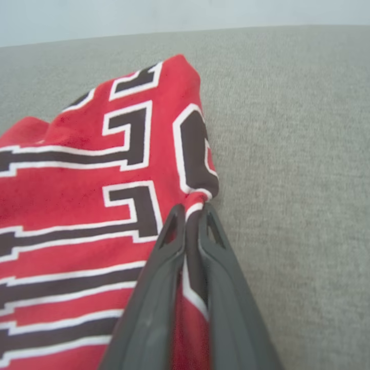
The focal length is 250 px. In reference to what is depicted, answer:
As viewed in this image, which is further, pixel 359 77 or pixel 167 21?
pixel 167 21

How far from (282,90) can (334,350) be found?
0.16 m

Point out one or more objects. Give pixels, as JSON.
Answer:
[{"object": "red fabric", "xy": [77, 195]}]

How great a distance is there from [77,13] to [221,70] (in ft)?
1.46

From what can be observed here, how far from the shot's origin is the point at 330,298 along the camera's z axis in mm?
87

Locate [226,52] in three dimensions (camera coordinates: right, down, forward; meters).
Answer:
(0.040, -0.126, 0.244)

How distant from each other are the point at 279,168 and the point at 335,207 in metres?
0.03

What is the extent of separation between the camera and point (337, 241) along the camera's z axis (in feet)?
0.33

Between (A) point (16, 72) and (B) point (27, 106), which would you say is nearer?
(B) point (27, 106)

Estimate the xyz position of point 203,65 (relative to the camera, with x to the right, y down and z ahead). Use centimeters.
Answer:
(1.7, -10.5, 22.8)

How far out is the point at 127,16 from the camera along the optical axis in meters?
0.49

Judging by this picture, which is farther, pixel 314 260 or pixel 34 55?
pixel 34 55

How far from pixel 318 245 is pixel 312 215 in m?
0.01

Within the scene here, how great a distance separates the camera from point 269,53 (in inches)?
8.97

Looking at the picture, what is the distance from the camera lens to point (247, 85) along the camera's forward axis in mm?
192

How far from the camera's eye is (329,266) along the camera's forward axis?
9.5 centimetres

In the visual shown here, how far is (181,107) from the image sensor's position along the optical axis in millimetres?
115

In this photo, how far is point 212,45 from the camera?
26.4cm
